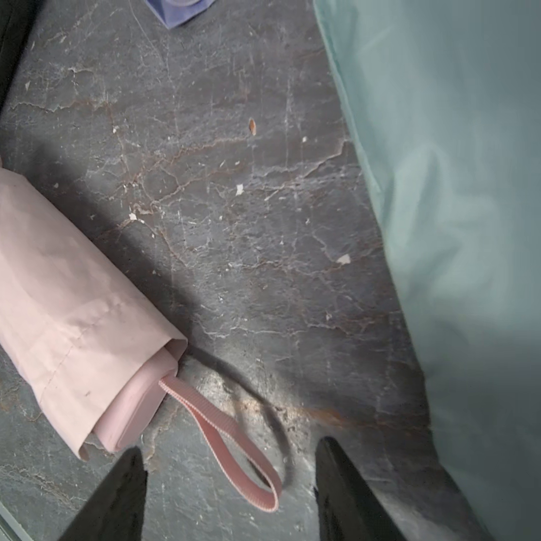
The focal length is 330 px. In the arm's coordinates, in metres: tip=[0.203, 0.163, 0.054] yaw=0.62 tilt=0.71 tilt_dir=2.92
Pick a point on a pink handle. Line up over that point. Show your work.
Pink handle: pixel (214, 421)
Where the gripper would land: (283, 423)
Gap right in the image ≈ -0.020 m
Gap up in the image ≈ 0.002 m
Image right, in the arm's axes = (cos(yaw), sin(yaw)) = (cos(0.62), sin(0.62)) = (0.814, 0.581)
Image up, in the arm's axes = (-sin(yaw), cos(yaw)) = (-0.581, 0.814)
Move = gap right × image right + gap up × image up = -0.020 × (0.814, 0.581) + 0.002 × (-0.581, 0.814) = (-0.017, -0.010) m
Goal = tip + move = (0.203, 0.163) + (-0.017, -0.010) = (0.186, 0.153) m
Length of the move = √((-0.017)² + (-0.010)²) = 0.01972 m
Lined up to begin with (within 0.02 m)? 0.01972 < 0.02, so yes
